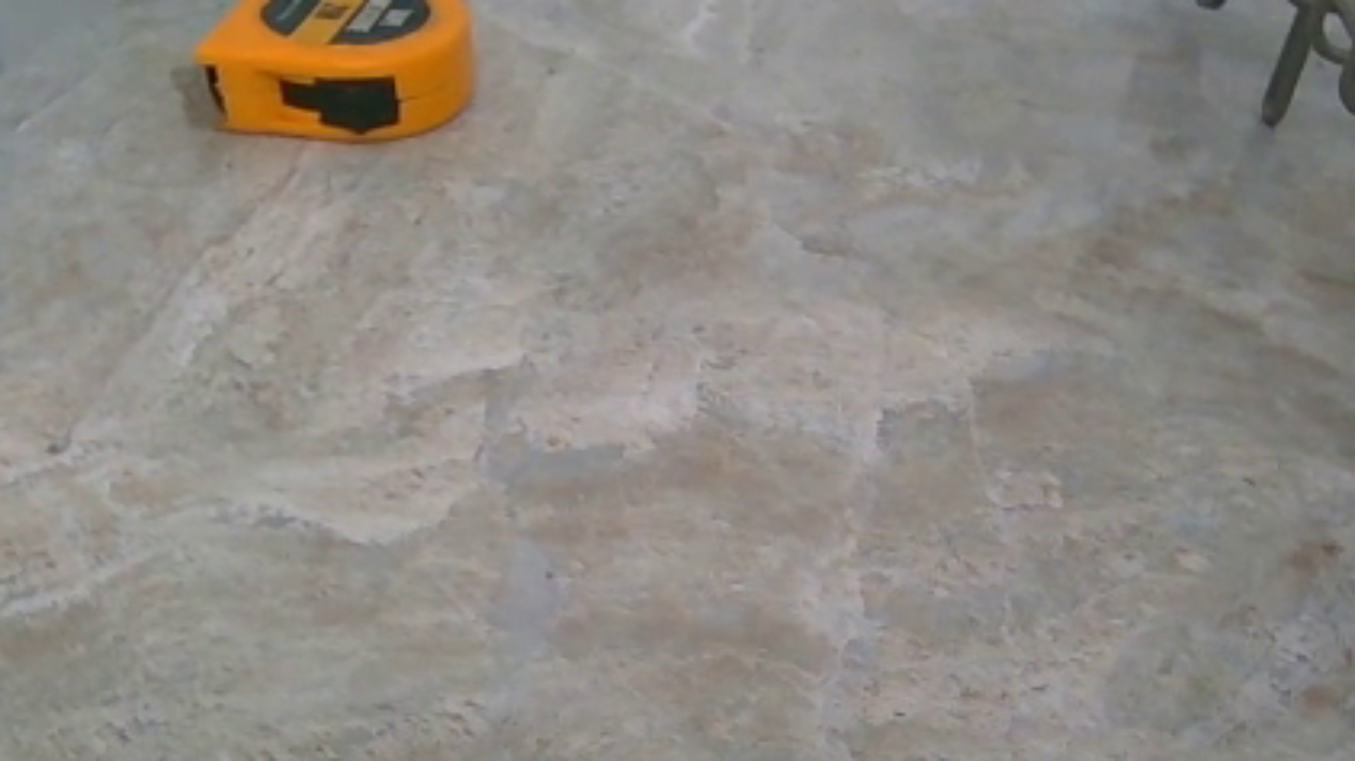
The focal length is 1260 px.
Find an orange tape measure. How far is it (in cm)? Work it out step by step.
Location: (335, 52)
Endpoints: (202, 86), (469, 33)
Apparent size = √((469 - 202)² + (86 - 33)²) = 272 px
Real size ≈ 6.4 cm
Distance from the camera = focal length · real size / apparent size = 1260 · 6.4 / 272 = 29.6 cm
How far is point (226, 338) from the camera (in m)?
0.242
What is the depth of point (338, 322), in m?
0.249
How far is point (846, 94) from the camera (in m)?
0.339
